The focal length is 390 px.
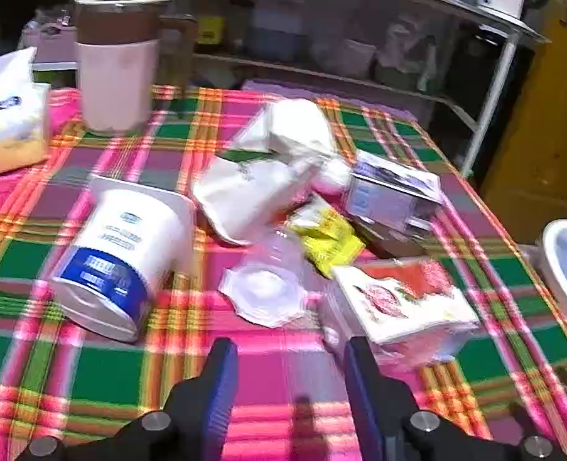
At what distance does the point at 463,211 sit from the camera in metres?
0.34

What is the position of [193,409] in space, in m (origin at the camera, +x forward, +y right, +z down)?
(0.083, -0.022, 0.042)

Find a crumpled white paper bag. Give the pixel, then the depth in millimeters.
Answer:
(247,191), 231 millimeters

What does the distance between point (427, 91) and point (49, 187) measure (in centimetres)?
122.6

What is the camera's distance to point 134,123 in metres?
0.36

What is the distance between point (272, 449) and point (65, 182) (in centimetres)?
25.4

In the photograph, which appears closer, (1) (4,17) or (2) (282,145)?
(2) (282,145)

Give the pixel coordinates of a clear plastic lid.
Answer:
(264,289)

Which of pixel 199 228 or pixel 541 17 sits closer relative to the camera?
pixel 199 228

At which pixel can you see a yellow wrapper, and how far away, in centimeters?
[329, 235], 24.5 centimeters

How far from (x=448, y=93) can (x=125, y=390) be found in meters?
1.37

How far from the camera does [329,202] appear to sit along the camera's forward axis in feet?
1.02

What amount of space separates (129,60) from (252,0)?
3.143 feet

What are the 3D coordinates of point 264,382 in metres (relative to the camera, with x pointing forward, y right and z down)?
(0.176, -0.009, 0.073)

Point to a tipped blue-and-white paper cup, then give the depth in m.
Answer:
[125,260], 0.162 m

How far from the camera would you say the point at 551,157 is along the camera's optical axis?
104.7 cm

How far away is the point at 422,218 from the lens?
28.4 cm

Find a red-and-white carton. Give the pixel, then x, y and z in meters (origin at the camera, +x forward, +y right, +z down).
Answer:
[402,304], at (0.186, 0.060, 0.037)

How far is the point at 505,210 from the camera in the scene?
1166 millimetres

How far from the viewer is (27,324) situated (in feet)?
0.56

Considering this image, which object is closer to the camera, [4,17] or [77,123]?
[77,123]

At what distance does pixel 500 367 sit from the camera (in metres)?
0.20
